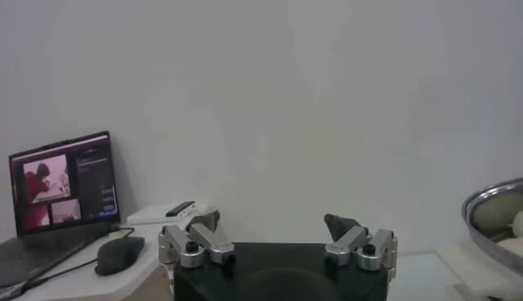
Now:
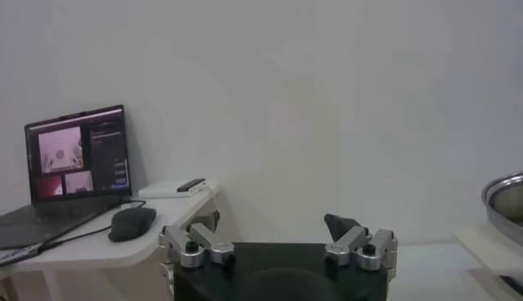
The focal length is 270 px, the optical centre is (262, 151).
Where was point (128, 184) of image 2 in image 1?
[116, 211]
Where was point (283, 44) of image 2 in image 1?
[265, 65]
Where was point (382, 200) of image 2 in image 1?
[371, 214]
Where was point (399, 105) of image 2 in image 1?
[381, 120]
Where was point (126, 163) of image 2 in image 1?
[113, 189]
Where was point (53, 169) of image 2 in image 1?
[39, 199]
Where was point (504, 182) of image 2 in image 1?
[481, 196]
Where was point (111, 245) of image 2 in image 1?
[98, 280]
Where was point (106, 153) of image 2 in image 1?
[93, 180]
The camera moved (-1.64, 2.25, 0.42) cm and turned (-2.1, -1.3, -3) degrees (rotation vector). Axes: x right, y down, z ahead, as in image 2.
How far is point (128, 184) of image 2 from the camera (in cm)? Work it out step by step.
Same point in image 1: (116, 211)
Lens distortion: small
Corrected for the turn = (116, 211) rotated by (2.1, 1.3, 3) degrees = (122, 193)
Shift in y = 193 - 184 = 9 px, too small to triangulate
Depth: about 72.5 cm
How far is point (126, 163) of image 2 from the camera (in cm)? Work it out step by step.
Same point in image 1: (113, 189)
Lens distortion: small
Corrected for the turn = (113, 189) rotated by (2.1, 1.3, 3) degrees = (120, 171)
Shift in y = 171 - 163 = 8 px, too small to triangulate
Depth: about 72.7 cm
